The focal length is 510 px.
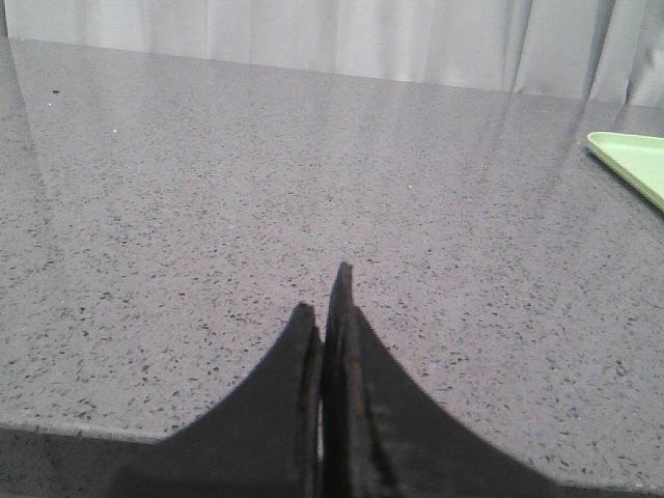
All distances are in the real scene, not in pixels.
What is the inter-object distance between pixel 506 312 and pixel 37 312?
0.713ft

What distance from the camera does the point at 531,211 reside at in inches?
14.44

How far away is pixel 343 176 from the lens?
0.39 meters

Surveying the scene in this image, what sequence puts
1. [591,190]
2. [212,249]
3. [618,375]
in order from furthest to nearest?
[591,190]
[212,249]
[618,375]

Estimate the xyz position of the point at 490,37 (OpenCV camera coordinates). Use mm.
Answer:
(219, -262, 713)

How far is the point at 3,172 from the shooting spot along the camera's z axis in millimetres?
344

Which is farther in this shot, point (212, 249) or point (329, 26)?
point (329, 26)

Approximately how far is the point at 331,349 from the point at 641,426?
0.505ft

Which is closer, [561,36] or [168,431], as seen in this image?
[168,431]

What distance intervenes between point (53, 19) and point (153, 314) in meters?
0.68

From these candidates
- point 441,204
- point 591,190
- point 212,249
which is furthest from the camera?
point 591,190

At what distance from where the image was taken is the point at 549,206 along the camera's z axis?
377mm

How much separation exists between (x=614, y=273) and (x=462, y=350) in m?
0.13

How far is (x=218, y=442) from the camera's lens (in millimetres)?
63

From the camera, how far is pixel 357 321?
10.6 centimetres

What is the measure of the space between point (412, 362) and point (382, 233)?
0.371 ft

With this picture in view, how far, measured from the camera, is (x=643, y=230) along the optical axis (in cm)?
35.3

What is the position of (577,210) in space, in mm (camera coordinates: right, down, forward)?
(179, -12, 376)

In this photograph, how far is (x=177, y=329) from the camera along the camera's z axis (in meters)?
0.22

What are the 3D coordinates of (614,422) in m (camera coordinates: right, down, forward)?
(0.109, 0.076, 0.198)

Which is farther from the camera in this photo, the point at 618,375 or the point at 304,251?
the point at 304,251

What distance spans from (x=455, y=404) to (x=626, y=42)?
695 mm

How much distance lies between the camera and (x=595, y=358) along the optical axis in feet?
0.76
